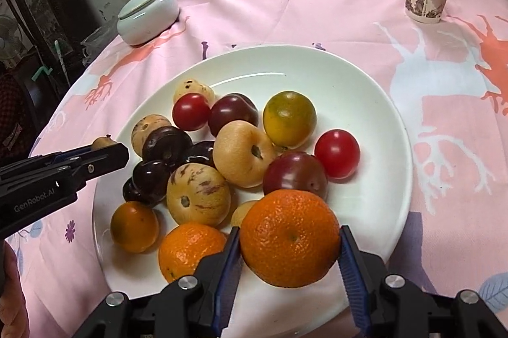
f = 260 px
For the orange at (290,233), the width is 42 mm.
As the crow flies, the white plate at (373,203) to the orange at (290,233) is 74 mm.
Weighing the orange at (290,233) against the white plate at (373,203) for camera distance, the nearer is the orange.
